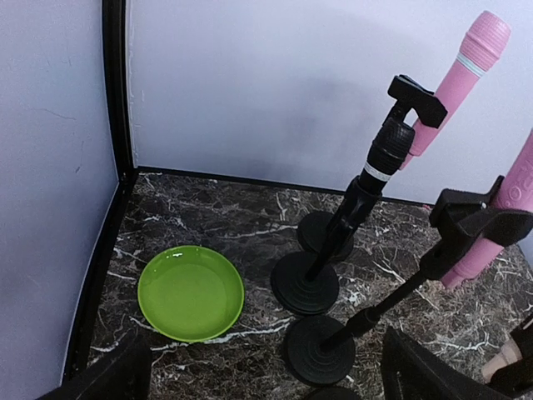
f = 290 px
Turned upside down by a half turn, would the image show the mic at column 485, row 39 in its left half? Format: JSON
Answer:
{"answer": "yes"}
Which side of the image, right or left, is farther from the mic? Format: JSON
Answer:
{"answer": "left"}
